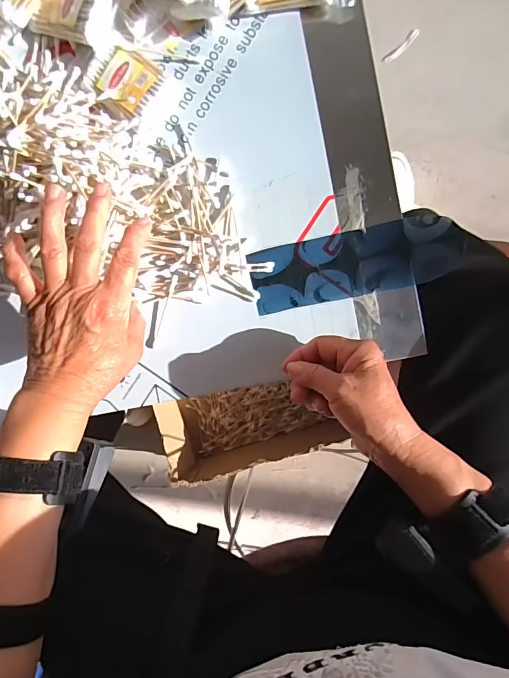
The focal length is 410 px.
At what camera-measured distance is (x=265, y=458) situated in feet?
2.350

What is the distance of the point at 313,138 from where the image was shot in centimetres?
37.9

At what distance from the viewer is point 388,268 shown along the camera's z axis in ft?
1.238

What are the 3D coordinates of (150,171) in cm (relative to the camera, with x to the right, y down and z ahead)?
(-9.5, -15.4, 37.7)

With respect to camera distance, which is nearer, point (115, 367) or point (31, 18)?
point (115, 367)

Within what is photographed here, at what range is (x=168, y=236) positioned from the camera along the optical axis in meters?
0.386

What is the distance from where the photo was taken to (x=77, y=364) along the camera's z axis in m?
0.300

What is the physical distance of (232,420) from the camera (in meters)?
0.834

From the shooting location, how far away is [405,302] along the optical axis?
376 millimetres

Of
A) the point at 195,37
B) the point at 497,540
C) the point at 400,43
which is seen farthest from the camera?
the point at 400,43

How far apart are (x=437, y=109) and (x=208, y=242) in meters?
0.705

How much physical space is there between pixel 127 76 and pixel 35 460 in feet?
1.096

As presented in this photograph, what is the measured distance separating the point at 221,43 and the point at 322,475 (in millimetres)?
732

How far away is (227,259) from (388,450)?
21.6 cm

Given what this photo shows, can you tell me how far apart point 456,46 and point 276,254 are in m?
0.726

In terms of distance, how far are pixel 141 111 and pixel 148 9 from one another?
90 mm

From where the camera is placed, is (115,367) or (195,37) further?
(195,37)

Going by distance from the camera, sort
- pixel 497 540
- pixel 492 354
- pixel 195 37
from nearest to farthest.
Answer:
pixel 497 540, pixel 492 354, pixel 195 37

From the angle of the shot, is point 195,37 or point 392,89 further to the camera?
point 392,89

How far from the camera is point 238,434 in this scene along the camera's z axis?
832mm

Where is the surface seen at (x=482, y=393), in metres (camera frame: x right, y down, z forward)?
(0.190, 0.046, 0.343)

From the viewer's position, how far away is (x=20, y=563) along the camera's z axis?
25.7 cm

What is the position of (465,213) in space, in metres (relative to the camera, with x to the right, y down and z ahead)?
(0.411, -0.245, 0.800)
